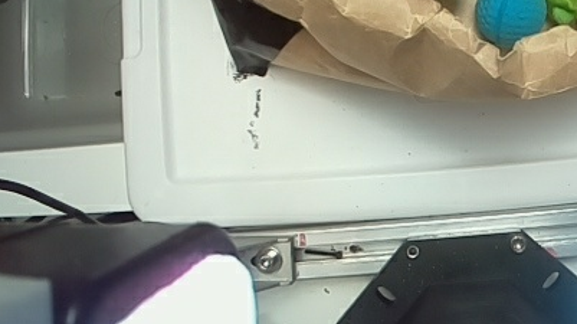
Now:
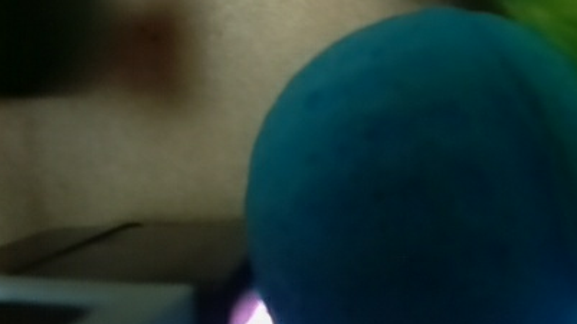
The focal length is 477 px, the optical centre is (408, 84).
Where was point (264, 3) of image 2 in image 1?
out of view
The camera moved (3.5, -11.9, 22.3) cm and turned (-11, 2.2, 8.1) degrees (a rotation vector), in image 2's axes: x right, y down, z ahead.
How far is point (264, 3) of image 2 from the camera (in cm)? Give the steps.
Same point in image 1: out of view, so can't triangulate
Estimated depth ≈ 5.3 cm
